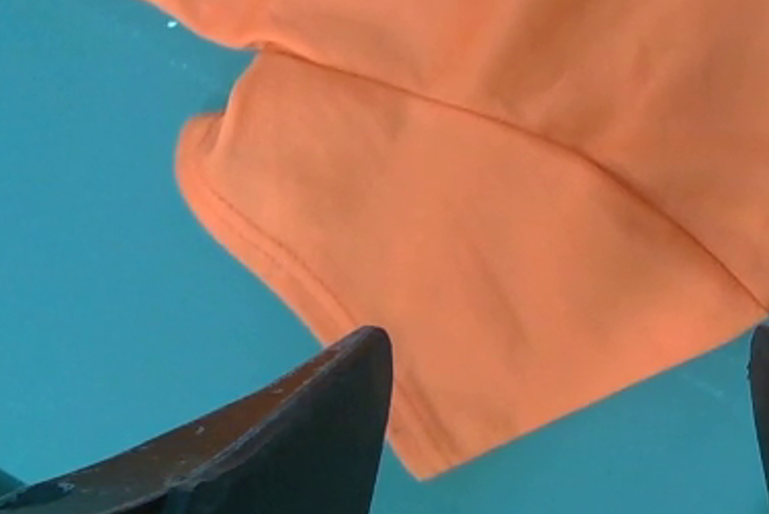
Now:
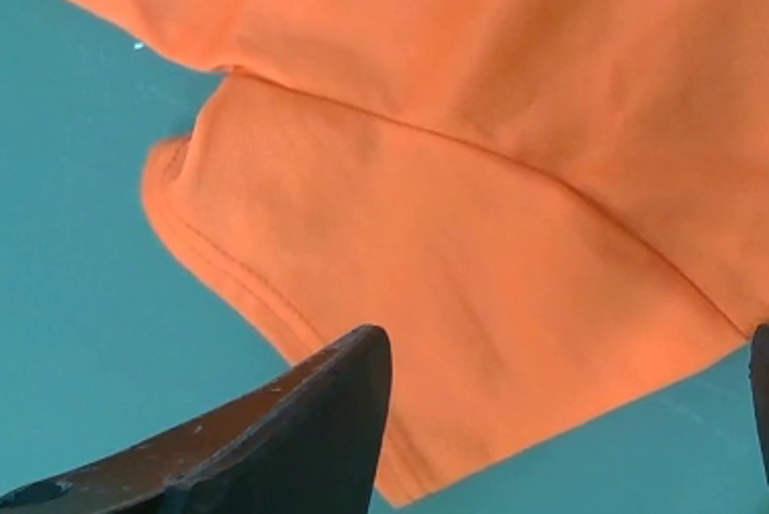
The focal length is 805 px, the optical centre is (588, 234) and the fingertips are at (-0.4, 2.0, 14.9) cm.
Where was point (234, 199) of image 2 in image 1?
[265, 174]
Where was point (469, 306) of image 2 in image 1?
[494, 280]
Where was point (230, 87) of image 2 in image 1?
[262, 63]
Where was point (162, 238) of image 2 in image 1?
[195, 211]
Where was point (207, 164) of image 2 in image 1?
[240, 139]
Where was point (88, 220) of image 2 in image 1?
[121, 195]
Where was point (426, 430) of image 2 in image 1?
[450, 403]
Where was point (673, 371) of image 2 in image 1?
[696, 345]
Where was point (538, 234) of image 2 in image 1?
[564, 209]
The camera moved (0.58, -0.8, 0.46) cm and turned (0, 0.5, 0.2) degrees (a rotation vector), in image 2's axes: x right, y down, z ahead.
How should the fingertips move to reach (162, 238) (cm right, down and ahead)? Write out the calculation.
Same point in image 1: (195, 211)
Lens distortion: small
Without the rotation = (195, 211) rotated by (0, -0.5, -0.2) degrees = (186, 212)
Disparity in y = 212 - 238 = -26 px
Pixels from centre = 212 - 234 = -22 px
Depth = (focal length * move down - pixels from centre * move ahead) / disparity = (805 * (-0.8) - (-22) * 0.46) / (-26) = (-644 - (-10.12)) / (-26) = -633.88 / (-26) = 24.4 cm
Right of the camera ~ -13.1 cm
Down from the camera ~ 0.1 cm
From the fingertips = (right, down, depth) - fingertips = (-13.1, 0.1, 24.4) - (-0.4, 2.0, 14.9) = (-12.7, -1.9, 9.5) cm
Is that point where the fingertips would close? no
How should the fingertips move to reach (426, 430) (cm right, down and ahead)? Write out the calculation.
Same point in image 1: (450, 403)
Lens distortion: small
Without the rotation = (450, 403) rotated by (0, -0.5, -0.2) degrees = (443, 404)
Disparity in y = 404 - 430 = -26 px
Pixels from centre = 404 - 234 = 170 px
Depth = (focal length * move down - pixels from centre * move ahead) / disparity = (805 * (-0.8) - 170 * 0.46) / (-26) = (-644 - 78.2) / (-26) = -722.2 / (-26) = 27.8 cm
Right of the camera = (x - centre x) * depth / focal length = (426 - 588) * 27.8 / 805 = -5.6 cm
Down from the camera = (y - centre y) * depth / focal length = (430 - 234) * 27.8 / 805 = 6.8 cm
From the fingertips = (right, down, depth) - fingertips = (-5.6, 6.8, 27.8) - (-0.4, 2.0, 14.9) = (-5.2, 4.8, 12.9) cm
Is that point where the fingertips would close? no
